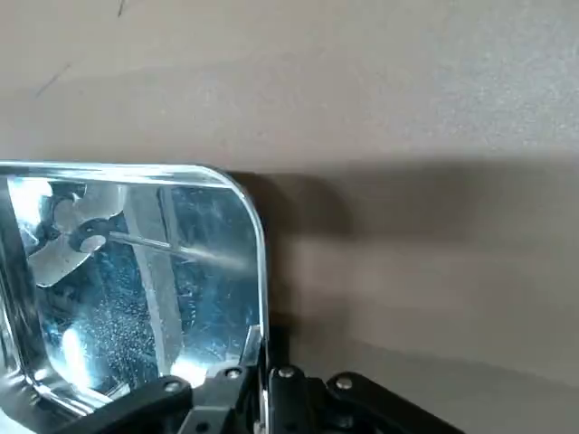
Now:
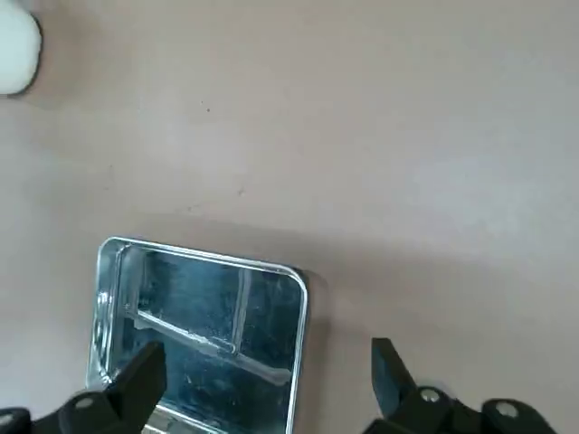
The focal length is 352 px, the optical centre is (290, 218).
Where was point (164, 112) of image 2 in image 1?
out of view
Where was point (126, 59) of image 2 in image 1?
out of view
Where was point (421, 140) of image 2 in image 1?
out of view
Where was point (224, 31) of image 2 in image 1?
out of view
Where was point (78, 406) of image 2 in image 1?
on the gripper
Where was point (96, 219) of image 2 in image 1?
out of view
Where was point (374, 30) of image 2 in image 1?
out of view
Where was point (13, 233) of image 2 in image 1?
out of view
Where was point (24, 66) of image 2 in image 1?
out of view
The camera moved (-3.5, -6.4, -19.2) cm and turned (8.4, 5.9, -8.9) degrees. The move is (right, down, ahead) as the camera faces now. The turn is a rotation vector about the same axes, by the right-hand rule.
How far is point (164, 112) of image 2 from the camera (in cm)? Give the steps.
In image 1: out of view, so can't triangulate
Estimated depth ~ 41.2 cm
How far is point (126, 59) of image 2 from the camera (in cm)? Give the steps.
In image 1: out of view, so can't triangulate
Estimated depth ~ 43.7 cm
